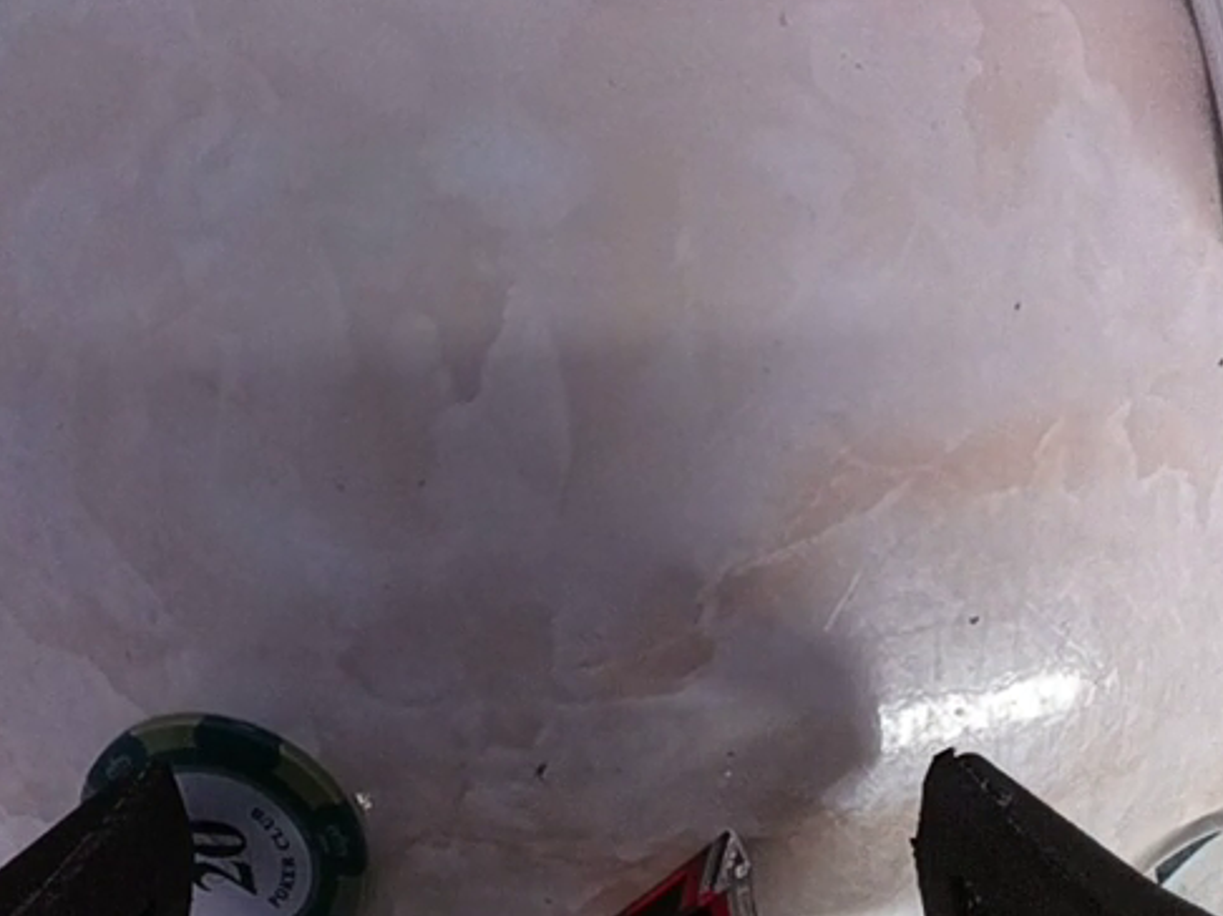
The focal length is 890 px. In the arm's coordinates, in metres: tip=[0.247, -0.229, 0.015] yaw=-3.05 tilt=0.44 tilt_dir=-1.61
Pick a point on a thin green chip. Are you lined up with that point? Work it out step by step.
Thin green chip: at (280, 849)
Spot straight below the gripper: (544, 787)
Gap right in the picture ≈ -0.034 m
Gap up in the picture ≈ -0.008 m
Picture right, in the arm's axes = (cos(yaw), sin(yaw)) = (cos(-3.05), sin(-3.05)) = (-0.996, -0.091)
Picture up, in the arm's axes = (-sin(yaw), cos(yaw)) = (0.091, -0.996)
Move = gap right * picture right + gap up * picture up = -0.034 * (-0.996, -0.091) + (-0.008) * (0.091, -0.996) = (0.033, 0.011) m
Goal = tip + move = (0.247, -0.229) + (0.033, 0.011) = (0.280, -0.218) m
Distance to move = sqrt(0.033^2 + 0.011^2) = 0.035 m
Lined up (within 0.02 m)? 0.035 >= 0.02, so no
